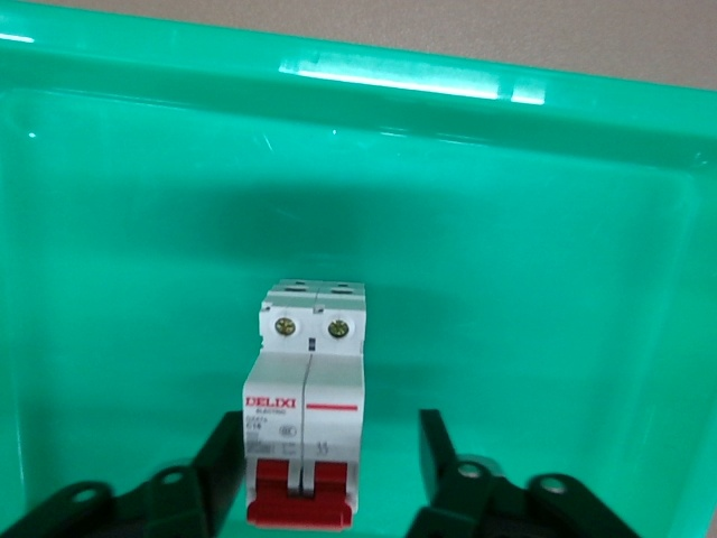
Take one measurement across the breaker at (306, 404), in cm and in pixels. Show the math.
Physical size: about 3.6 cm
Endpoints: (243, 403), (363, 406)
Size in the image = sqrt((363 - 243)^2 + (406 - 403)^2) = 120 px
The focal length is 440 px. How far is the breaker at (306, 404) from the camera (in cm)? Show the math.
Depth = focal length * physical size / size in the image = 440 * 3.6 / 120 = 13.2 cm
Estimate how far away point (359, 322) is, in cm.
15.0
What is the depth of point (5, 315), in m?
0.19
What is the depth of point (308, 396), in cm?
13.1
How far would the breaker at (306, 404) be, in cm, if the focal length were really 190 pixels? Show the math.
Depth = focal length * physical size / size in the image = 190 * 3.6 / 120 = 5.7 cm
